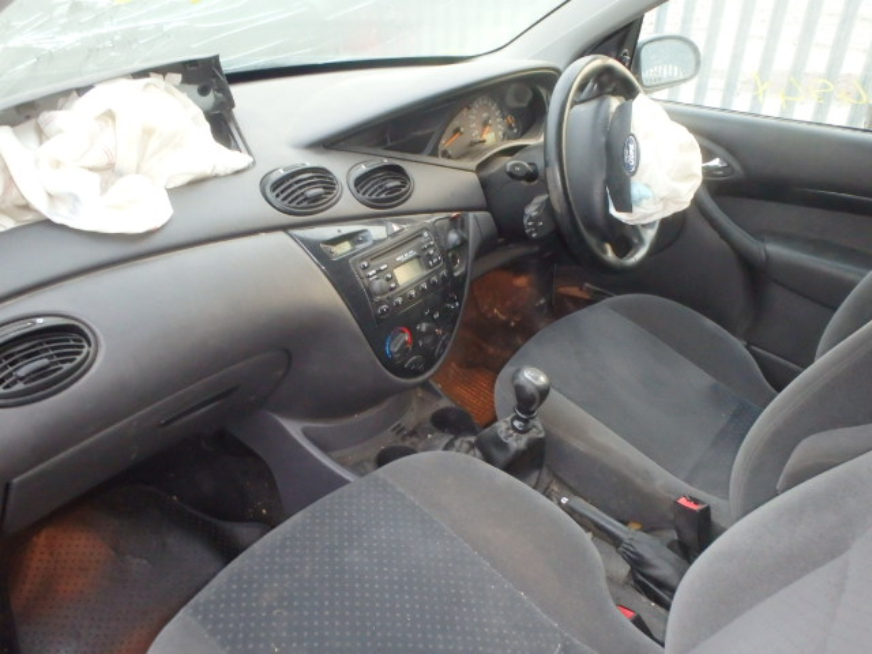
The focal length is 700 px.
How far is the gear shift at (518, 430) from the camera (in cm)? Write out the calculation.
Endpoints: (545, 374), (497, 468)
True size ≈ 17.0 cm
Apparent size = sqrt((545 - 497)^2 + (468 - 374)^2) = 106 px
Depth = focal length * true size / apparent size = 700 * 17.0 / 106 = 112.3 cm
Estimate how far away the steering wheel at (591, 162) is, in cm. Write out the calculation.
Endpoints: (585, 55), (614, 270)
True size ≈ 38.8 cm
Apparent size = sqrt((614 - 585)^2 + (270 - 55)^2) = 217 px
Depth = focal length * true size / apparent size = 700 * 38.8 / 217 = 125.2 cm
